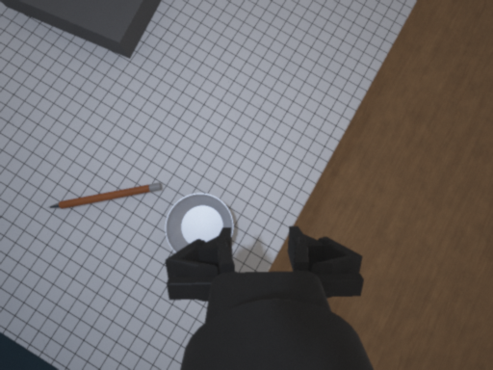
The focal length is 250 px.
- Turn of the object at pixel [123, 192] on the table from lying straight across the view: 11 deg
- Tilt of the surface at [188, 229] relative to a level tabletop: 0 deg
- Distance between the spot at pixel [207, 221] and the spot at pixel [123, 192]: 0.113 meters
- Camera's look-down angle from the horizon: 82 deg
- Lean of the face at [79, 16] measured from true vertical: 90 deg
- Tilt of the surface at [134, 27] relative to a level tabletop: 89 deg
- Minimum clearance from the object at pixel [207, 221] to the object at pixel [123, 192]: 0.036 meters
